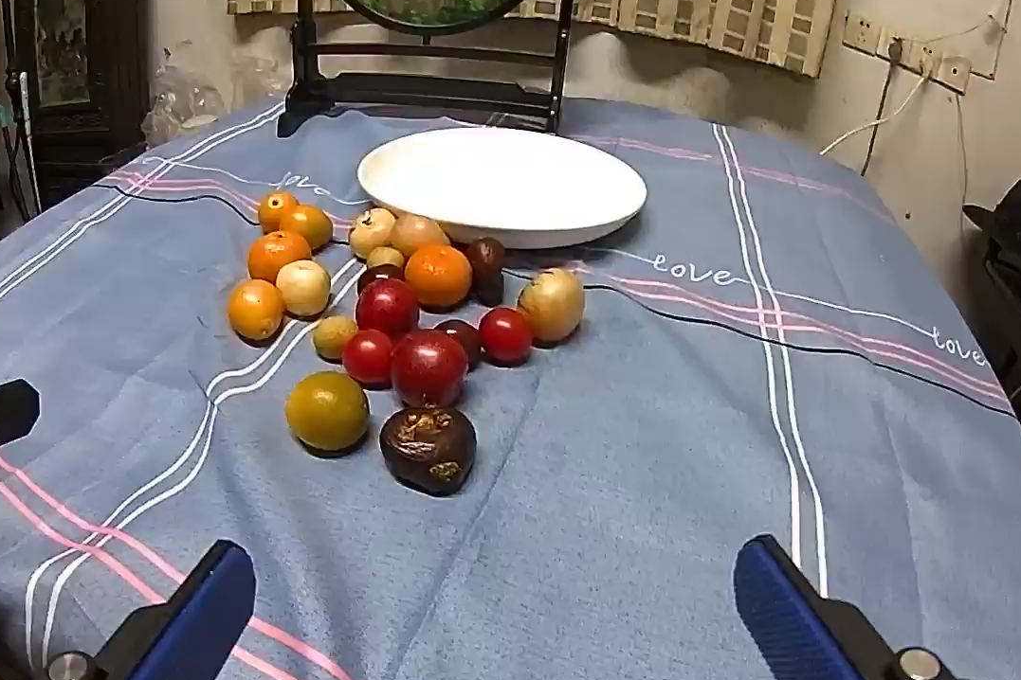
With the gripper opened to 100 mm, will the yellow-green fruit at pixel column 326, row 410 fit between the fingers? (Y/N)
Y
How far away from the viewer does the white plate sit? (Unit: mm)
Approx. 548 mm
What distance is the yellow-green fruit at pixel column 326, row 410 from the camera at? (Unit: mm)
Approx. 269 mm
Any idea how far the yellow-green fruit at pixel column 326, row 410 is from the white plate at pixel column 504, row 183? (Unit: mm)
Approx. 357 mm
